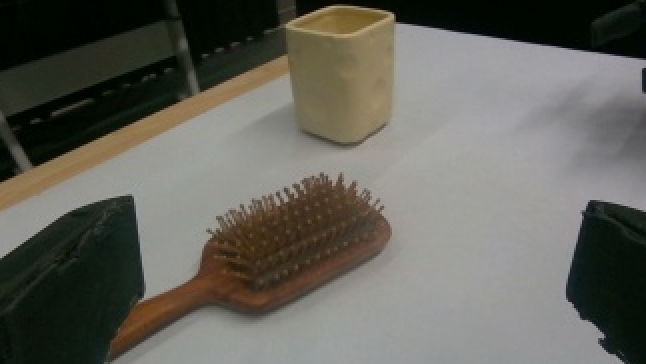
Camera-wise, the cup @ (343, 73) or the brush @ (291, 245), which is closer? The brush.
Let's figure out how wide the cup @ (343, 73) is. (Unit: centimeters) 9.9 centimeters.
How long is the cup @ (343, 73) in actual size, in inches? 5.5 inches.
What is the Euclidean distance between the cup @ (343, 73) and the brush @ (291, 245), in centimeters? 17.5 centimeters.
